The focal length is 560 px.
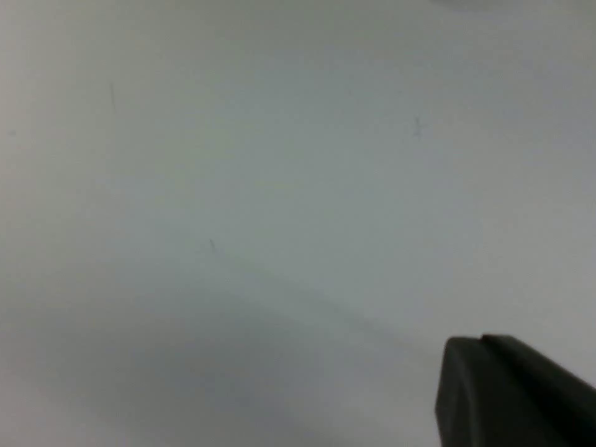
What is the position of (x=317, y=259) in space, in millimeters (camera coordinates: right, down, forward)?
(7, 13, 207)

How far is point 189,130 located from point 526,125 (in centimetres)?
12.6

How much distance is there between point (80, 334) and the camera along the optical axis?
0.649 ft

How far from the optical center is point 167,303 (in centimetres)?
20.1

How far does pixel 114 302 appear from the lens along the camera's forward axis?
199 millimetres

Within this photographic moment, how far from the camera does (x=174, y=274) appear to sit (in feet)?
0.662

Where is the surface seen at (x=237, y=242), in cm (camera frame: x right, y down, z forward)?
(-2.2, 0.7, 20.4)

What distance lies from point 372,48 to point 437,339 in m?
0.111

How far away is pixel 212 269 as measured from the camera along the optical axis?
20.3cm

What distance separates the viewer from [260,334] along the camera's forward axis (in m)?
0.205

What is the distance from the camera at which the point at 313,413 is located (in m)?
0.206

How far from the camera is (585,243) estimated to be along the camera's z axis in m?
0.219

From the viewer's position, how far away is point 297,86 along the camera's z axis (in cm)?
20.7

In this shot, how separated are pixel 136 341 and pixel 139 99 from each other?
87mm

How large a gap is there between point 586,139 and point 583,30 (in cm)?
4.2

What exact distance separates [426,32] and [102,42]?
0.118m

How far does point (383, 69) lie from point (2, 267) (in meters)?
0.155

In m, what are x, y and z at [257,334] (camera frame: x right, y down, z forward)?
(-0.015, 0.041, 0.205)

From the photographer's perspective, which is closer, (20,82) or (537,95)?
(20,82)
